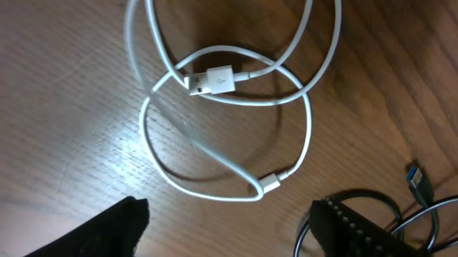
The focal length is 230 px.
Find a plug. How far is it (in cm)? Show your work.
Position in the image: (212, 82)
Opposite edges: (186, 85), (233, 77)
Size in pixels = √((233 − 186)² + (85 − 77)²) = 48 px
Physical size ≈ 2.7 cm
Depth = focal length × physical size ÷ size in pixels = 230 × 2.7 ÷ 48 = 12.9 cm
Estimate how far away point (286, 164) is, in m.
0.168
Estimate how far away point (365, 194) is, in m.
0.186
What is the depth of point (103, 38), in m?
0.123
